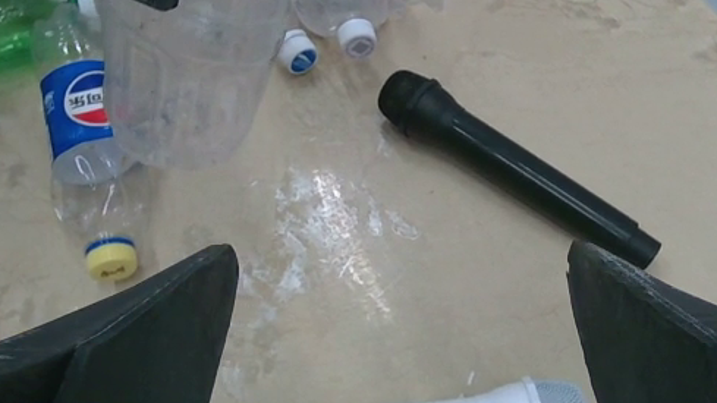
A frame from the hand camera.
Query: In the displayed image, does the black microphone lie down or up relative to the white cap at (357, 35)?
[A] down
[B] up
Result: [A] down
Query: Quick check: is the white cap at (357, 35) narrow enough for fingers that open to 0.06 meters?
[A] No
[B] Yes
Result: [B] Yes
